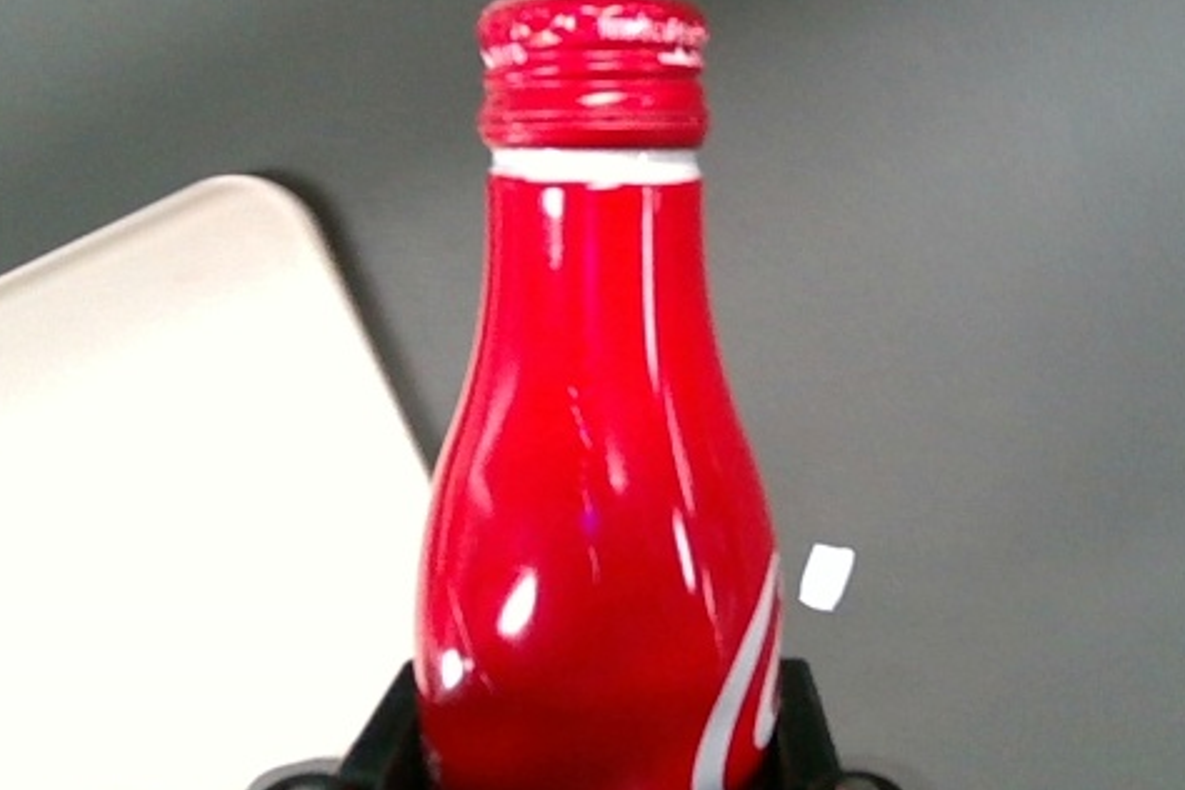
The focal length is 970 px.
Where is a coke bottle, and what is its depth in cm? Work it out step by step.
Pixel: (601, 581)
Edges: (436, 482), (758, 482)
Apparent size = 758 − 436 = 322 px
True size ≈ 4.0 cm
Depth = focal length × true size ÷ apparent size = 970 × 4.0 ÷ 322 = 12.0 cm
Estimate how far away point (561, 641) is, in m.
0.111
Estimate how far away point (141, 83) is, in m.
0.414
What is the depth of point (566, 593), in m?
0.111
